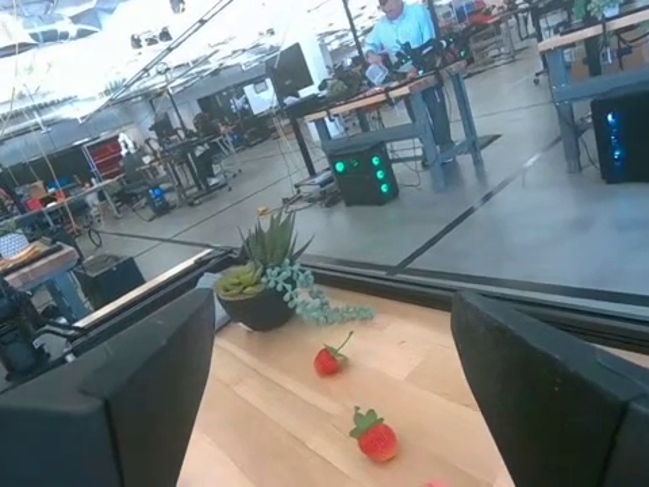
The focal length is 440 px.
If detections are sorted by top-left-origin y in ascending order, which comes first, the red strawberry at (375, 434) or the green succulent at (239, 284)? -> the green succulent
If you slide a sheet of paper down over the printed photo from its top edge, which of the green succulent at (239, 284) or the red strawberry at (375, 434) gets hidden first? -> the green succulent
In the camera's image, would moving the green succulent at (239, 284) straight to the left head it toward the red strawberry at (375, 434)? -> no
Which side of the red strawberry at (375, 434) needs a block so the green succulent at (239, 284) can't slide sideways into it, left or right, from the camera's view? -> left
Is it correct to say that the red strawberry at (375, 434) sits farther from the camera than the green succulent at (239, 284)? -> no
